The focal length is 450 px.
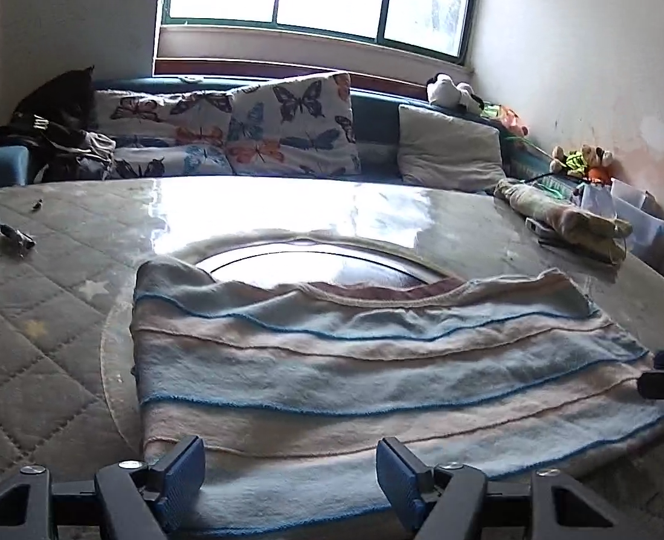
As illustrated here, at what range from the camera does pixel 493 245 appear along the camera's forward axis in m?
0.520

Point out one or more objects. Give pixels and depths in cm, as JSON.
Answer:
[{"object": "pen", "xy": [8, 233], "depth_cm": 34.1}, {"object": "striped cloth", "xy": [349, 372], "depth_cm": 24.6}]

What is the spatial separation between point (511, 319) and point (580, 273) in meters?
0.252

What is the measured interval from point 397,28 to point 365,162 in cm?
139.5

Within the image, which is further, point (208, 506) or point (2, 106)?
point (2, 106)

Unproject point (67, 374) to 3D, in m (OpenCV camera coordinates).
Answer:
(-0.148, 0.055, 0.214)

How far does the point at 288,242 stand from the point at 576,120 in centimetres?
234.2

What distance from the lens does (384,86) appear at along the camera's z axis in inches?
98.99

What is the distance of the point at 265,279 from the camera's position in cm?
35.0

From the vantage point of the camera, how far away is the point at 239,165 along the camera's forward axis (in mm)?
1814

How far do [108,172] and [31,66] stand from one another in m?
0.835

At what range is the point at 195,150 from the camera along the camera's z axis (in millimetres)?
1698

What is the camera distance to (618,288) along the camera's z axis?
0.495 meters

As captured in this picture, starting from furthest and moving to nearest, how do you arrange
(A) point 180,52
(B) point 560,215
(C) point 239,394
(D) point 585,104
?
(A) point 180,52 > (D) point 585,104 > (B) point 560,215 > (C) point 239,394

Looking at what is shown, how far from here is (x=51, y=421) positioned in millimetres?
182

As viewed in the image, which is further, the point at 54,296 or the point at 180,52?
the point at 180,52

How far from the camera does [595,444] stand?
21.0 centimetres

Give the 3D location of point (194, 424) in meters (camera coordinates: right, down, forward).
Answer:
(-0.056, 0.063, 0.169)
